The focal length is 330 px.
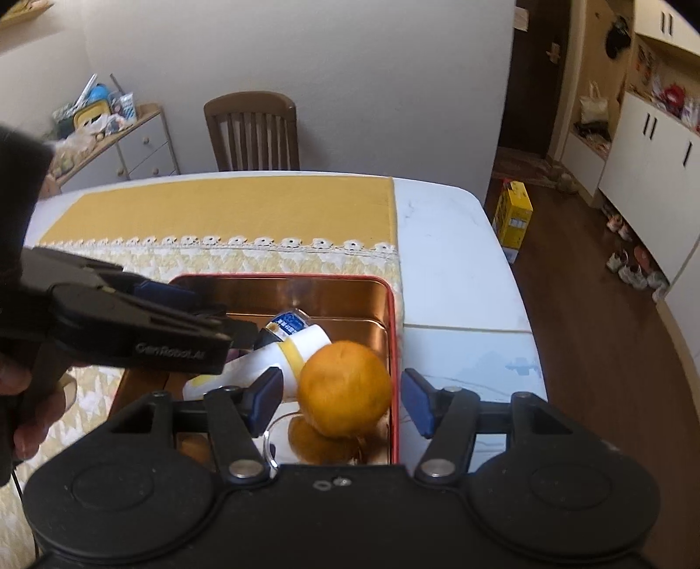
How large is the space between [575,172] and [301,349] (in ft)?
9.35

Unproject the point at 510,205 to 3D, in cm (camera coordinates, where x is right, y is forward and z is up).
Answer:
(73.1, 125.6, 41.0)

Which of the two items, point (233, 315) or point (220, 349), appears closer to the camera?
point (220, 349)

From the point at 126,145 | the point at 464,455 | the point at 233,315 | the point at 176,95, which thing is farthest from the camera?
the point at 176,95

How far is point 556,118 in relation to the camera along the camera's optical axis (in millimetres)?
2070

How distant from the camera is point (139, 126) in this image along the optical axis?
88.8 centimetres

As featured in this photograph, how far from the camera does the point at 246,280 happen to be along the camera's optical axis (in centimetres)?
25.2

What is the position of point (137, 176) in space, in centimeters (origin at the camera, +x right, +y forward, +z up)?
(-74.7, 94.5, 44.0)

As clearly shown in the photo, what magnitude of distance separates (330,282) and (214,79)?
3.732ft

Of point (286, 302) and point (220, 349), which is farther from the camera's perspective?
point (286, 302)

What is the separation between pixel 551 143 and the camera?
224.7 centimetres

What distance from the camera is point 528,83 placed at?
1.92 meters

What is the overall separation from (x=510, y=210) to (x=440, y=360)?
124.8 cm

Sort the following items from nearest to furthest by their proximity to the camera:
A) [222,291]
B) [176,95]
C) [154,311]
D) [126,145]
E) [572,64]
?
[154,311]
[222,291]
[126,145]
[176,95]
[572,64]

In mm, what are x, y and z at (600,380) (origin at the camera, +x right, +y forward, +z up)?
(1044, 986, -334)

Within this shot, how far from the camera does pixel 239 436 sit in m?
0.07

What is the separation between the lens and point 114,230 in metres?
0.42

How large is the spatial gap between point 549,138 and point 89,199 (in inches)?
125.65

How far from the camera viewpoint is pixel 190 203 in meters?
0.45

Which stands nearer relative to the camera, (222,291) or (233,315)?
(222,291)

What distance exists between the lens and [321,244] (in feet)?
1.20

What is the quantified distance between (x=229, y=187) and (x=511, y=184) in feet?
4.51

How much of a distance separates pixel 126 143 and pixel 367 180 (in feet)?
3.09
